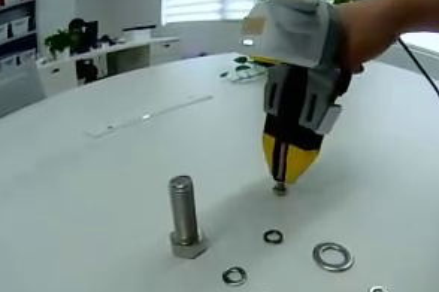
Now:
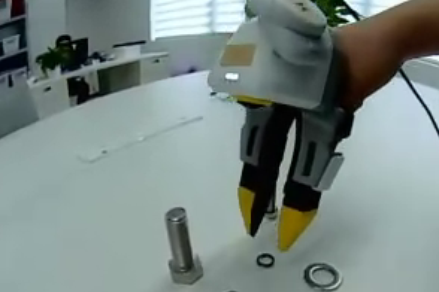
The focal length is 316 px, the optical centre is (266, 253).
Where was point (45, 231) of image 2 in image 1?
[45, 204]
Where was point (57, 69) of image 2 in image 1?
[66, 51]
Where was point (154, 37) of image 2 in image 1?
[165, 22]
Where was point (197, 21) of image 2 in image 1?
[209, 7]
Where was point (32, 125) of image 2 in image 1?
[38, 103]
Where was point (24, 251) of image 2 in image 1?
[22, 223]
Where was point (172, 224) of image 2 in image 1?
[176, 192]
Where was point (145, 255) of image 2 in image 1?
[147, 228]
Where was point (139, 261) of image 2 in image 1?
[140, 234]
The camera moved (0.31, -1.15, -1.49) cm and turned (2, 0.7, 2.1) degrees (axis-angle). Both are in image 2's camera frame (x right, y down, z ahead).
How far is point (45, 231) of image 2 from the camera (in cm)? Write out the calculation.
Match in image 1: (45, 204)
Lens distortion: too large to triangulate
Depth ≈ 32.7 cm
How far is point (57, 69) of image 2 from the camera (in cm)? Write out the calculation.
Match in image 1: (66, 51)
Lens distortion: too large to triangulate
Depth ≈ 211.2 cm
